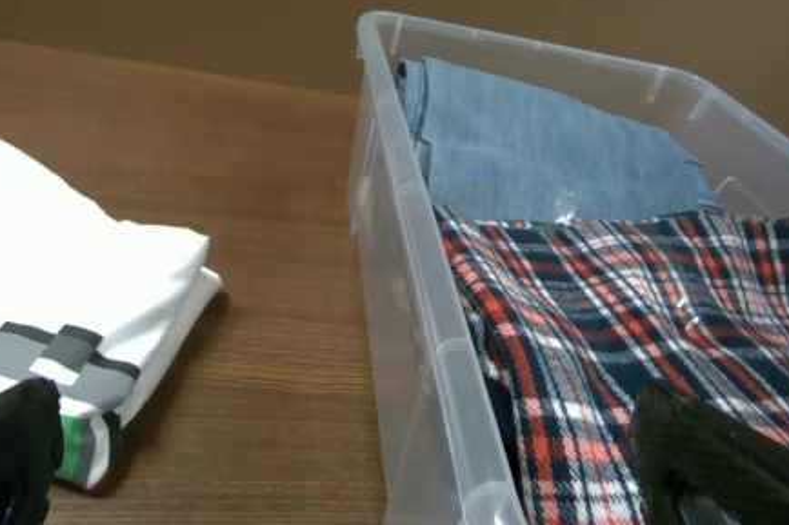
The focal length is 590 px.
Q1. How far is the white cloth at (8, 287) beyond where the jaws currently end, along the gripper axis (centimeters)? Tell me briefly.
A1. Something like 15.7cm.

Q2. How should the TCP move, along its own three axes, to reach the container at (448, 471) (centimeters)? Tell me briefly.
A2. Go 2.4cm to the right, 4.6cm down and 2.6cm forward.

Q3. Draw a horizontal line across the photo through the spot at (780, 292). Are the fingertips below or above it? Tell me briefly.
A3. The fingertips appear below the spot at (780, 292) in the photo.

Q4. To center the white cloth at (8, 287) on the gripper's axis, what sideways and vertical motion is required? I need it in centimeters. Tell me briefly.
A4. Move the gripper 16.0cm to the left and 8.5cm down.

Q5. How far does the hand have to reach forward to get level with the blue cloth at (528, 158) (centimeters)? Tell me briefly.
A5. Something like 27.8cm.

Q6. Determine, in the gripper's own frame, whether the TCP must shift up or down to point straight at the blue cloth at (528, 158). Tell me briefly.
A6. Move the gripper down.

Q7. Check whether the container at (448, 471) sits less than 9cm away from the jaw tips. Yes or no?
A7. yes

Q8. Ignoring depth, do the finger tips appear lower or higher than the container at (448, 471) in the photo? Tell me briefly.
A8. In the photo, the finger tips appear higher than the container at (448, 471).

